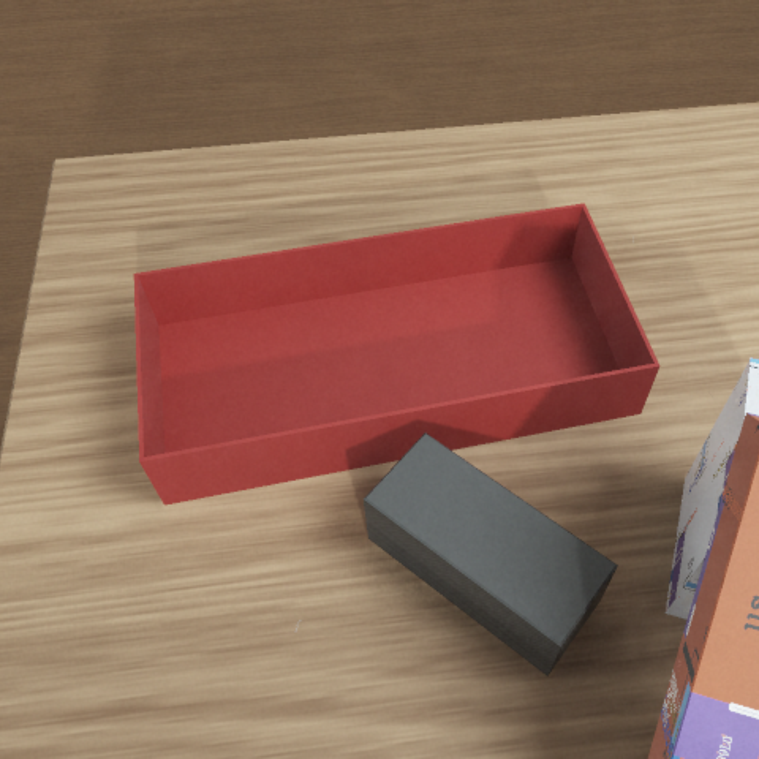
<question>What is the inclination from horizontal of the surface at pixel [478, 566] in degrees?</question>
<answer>0°.</answer>
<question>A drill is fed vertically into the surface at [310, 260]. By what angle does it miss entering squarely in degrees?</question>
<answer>90°.</answer>
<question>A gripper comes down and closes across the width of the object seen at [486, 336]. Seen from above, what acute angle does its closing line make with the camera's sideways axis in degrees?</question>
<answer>83°.</answer>
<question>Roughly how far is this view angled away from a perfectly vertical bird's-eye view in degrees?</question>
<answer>35°.</answer>
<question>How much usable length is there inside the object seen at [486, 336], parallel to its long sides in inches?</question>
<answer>8 inches.</answer>
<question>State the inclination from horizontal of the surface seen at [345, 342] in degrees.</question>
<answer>0°.</answer>
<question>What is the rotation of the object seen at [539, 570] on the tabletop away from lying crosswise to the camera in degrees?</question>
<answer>40°.</answer>
